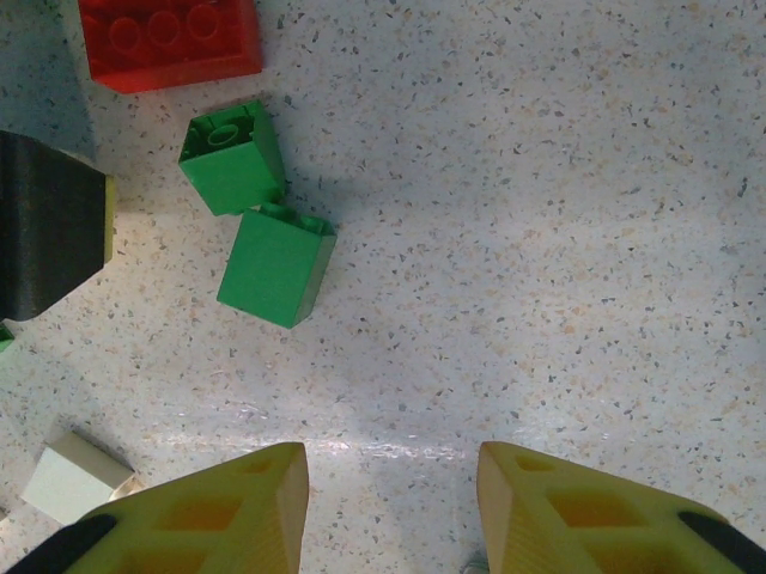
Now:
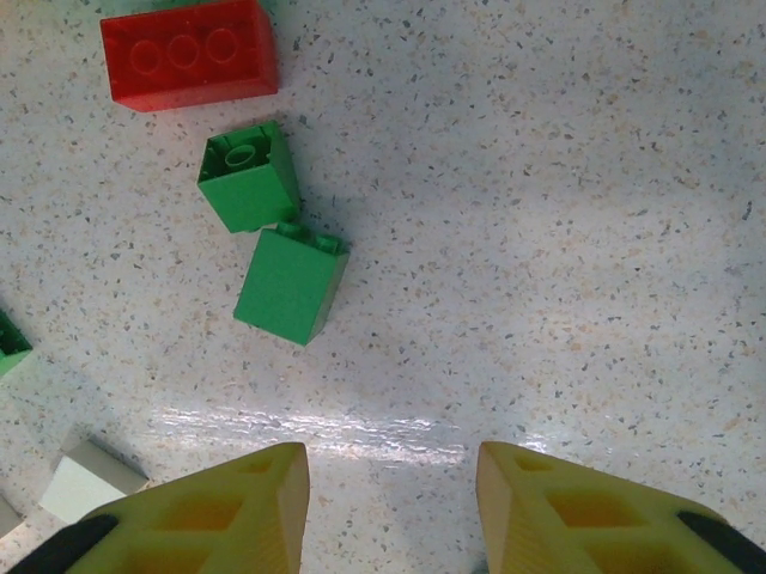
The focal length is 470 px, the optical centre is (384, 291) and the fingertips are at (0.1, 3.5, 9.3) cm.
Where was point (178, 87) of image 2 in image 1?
[159, 65]
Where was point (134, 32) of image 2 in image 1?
[113, 10]
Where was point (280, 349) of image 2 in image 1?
[267, 336]
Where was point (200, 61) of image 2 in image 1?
[181, 38]
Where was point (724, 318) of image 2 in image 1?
[721, 298]
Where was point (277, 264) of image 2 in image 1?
[261, 247]
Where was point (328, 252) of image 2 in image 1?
[313, 232]
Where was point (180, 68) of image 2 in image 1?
[160, 46]
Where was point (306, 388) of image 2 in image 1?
[294, 375]
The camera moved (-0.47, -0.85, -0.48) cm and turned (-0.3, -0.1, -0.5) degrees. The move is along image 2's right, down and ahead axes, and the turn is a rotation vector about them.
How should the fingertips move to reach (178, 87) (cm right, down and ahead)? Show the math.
Same point in image 1: (159, 65)
Lens distortion: small
With the camera's turn undone = (159, 65) rotated by (0.3, 0.1, 0.5) degrees = (161, 60)
Disparity in y = 60 − 87 = -27 px
Pixels from centre = 60 − 291 = -231 px
Depth = (focal length × move down − pixels from centre × move ahead) / disparity = (470 × (-0.85) − (-231) × (-0.48)) / (-27) = (-399.5 − 110.88) / (-27) = -510.38 / (-27) = 18.9 cm
Right of the camera ≈ -8.4 cm
Down from the camera ≈ -8.3 cm
From the fingertips = (right, down, depth) − fingertips = (-8.4, -8.3, 18.9) − (0.1, 3.5, 9.3) = (-8.5, -11.8, 9.6) cm
If I closed now, would that point be between the fingertips? no
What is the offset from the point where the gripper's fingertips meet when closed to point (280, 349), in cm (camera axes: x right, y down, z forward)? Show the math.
Same point in image 1: (267, 336)
Lens distortion: small
With the camera's turn undone = (267, 336) rotated by (0.3, 0.1, 0.5) degrees = (268, 332)
Disparity in y = 332 − 349 = -17 px
Pixels from centre = 332 − 291 = 41 px
Depth = (focal length × move down − pixels from centre × move ahead) / disparity = (470 × (-0.85) − 41 × (-0.48)) / (-17) = (-399.5 − (-19.68)) / (-17) = -379.82 / (-17) = 22.3 cm
Right of the camera = (x − centre x) × depth / focal length = (280 − 384) × 22.3 / 470 = -4.9 cm
Down from the camera = (y − centre y) × depth / focal length = (349 − 291) × 22.3 / 470 = 2.8 cm
From the fingertips = (right, down, depth) − fingertips = (-4.9, 2.8, 22.3) − (0.1, 3.5, 9.3) = (-5.0, -0.7, 13.0) cm
If I closed now, would that point be between the fingertips? no
